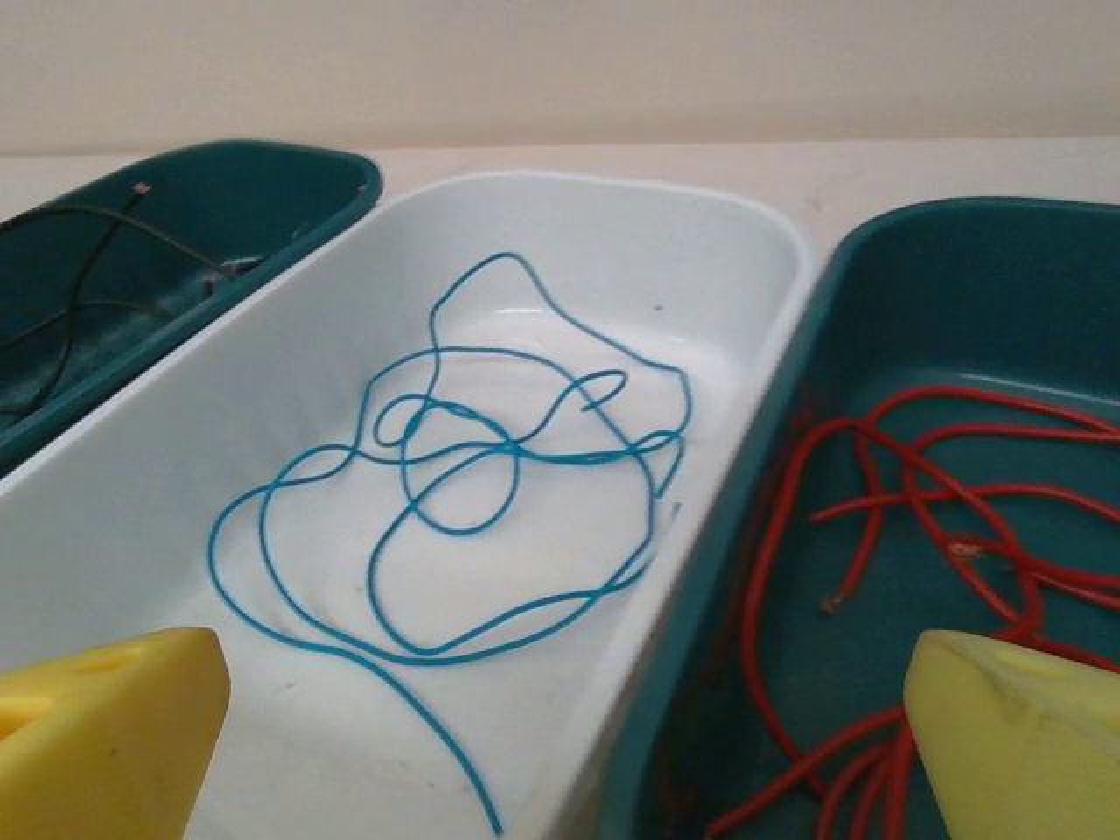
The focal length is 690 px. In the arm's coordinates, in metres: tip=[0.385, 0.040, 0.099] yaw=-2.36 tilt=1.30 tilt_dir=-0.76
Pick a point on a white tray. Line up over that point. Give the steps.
White tray: at (690, 275)
Where the gripper would land: (581, 734)
Offset right in the picture ≈ 0.041 m
Offset up in the picture ≈ 0.179 m
Picture right, in the arm's axes = (cos(yaw), sin(yaw)) = (cos(-2.36), sin(-2.36)) = (-0.710, -0.704)
Picture up, in the arm's axes = (-sin(yaw), cos(yaw)) = (0.704, -0.710)
Move = offset right · picture right + offset up · picture up = 0.041 · (-0.710, -0.704) + 0.179 · (0.704, -0.710) = (0.097, -0.156) m
New position = tip + move = (0.385, 0.040) + (0.097, -0.156) = (0.482, -0.116) m
Distance to move = √(0.097² + (-0.156)²) = 0.184 m
Already lined up (within 0.02 m)? 0.184 ≥ 0.02, so no
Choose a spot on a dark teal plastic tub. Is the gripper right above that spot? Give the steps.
Dark teal plastic tub: at (986, 293)
Where the gripper would land: (581, 734)
Offset right in the picture ≈ 0.131 m
Offset up in the picture ≈ 0.145 m
Picture right, in the arm's axes = (cos(yaw), sin(yaw)) = (cos(-2.36), sin(-2.36)) = (-0.710, -0.704)
Picture up, in the arm's axes = (-sin(yaw), cos(yaw)) = (0.704, -0.710)
Move = offset right · picture right + offset up · picture up = 0.131 · (-0.710, -0.704) + 0.145 · (0.704, -0.710) = (0.009, -0.195) m
New position = tip + move = (0.385, 0.040) + (0.009, -0.195) = (0.394, -0.155) m
Distance to move = √(0.009² + (-0.195)²) = 0.195 m
Lined up (within 0.02 m)? 0.195 ≥ 0.02, so no
